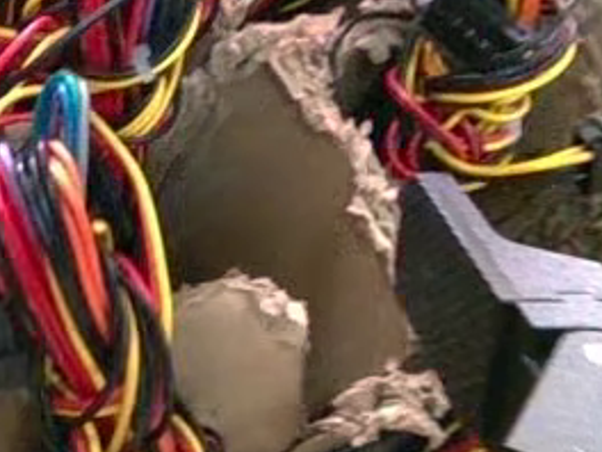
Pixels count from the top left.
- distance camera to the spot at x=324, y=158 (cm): 21.7
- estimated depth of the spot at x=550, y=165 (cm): 22.8
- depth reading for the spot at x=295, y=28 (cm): 22.4
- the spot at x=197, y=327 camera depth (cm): 20.5
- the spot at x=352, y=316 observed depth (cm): 21.9
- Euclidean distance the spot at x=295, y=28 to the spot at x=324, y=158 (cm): 3.1
